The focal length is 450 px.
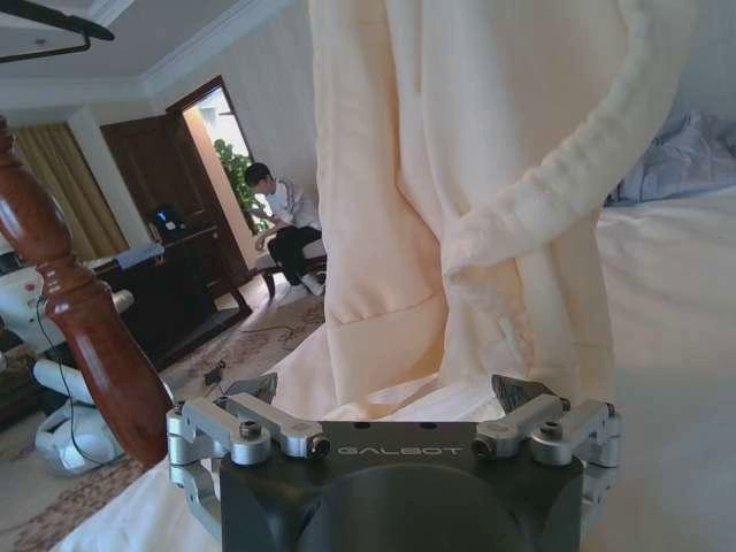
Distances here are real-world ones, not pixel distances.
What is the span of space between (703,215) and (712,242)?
11.6cm

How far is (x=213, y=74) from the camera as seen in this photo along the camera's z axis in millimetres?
4358

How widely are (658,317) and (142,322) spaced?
317.2 centimetres

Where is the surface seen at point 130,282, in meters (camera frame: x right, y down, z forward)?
(-1.544, 0.018, 2.979)

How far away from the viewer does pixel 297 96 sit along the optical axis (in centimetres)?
402.8

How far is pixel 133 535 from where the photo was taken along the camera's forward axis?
1.354 feet

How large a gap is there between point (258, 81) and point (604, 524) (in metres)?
4.512

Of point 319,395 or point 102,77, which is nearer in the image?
point 319,395

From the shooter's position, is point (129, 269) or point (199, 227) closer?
point (129, 269)

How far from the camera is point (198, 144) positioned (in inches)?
194.31

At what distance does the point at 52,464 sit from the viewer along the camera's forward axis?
2.042 metres

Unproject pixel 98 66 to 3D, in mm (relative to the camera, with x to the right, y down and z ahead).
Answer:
(-2401, -1939, 4048)

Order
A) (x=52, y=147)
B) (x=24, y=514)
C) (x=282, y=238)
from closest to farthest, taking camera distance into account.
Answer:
(x=24, y=514) < (x=282, y=238) < (x=52, y=147)

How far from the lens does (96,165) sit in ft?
14.846

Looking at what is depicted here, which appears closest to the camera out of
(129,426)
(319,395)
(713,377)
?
(713,377)

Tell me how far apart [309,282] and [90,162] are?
280.3 centimetres

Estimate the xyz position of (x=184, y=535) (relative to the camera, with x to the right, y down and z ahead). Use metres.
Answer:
(-0.158, 0.227, 0.397)

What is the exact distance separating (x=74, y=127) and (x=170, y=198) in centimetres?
110.9

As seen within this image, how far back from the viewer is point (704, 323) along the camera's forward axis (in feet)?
1.442

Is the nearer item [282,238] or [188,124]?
[282,238]

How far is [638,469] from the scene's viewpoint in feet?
0.981

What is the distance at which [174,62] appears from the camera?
4.519 meters

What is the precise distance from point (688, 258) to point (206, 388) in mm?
2411
